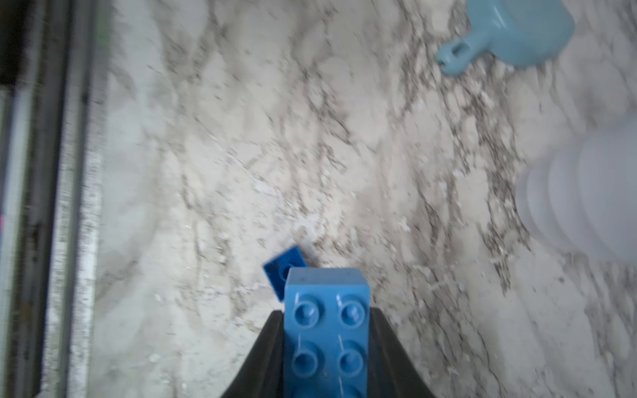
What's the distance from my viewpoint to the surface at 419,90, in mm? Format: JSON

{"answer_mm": 252}

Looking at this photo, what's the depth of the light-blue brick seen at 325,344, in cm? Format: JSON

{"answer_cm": 7.9}

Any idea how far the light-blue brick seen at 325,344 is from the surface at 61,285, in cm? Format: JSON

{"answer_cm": 25.2}

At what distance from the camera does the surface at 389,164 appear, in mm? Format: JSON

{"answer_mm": 233}

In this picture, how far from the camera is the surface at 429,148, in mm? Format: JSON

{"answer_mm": 242}

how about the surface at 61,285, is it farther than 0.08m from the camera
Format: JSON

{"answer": true}

